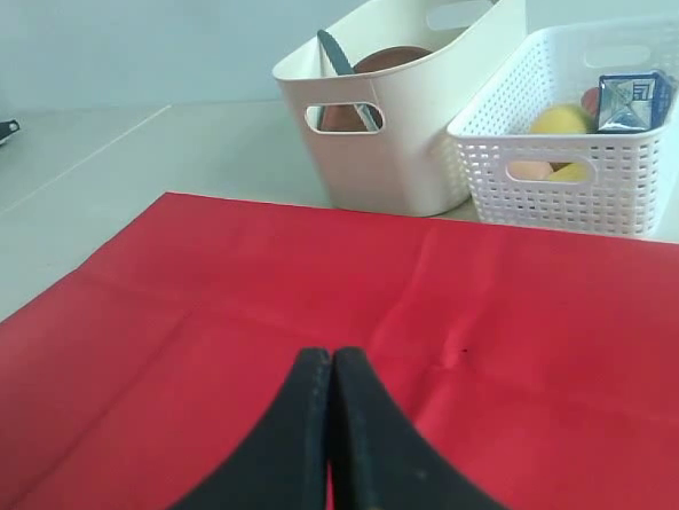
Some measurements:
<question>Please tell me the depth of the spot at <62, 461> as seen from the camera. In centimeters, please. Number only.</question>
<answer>38.0</answer>
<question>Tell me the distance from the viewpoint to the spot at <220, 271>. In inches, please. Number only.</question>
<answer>20.2</answer>
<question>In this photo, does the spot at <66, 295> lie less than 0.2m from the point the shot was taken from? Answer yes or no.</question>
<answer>No.</answer>
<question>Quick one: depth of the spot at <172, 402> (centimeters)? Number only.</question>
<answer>39.5</answer>
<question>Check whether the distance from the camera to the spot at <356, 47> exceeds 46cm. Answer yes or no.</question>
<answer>Yes.</answer>
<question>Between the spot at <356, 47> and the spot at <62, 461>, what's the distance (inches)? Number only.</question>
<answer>18.3</answer>
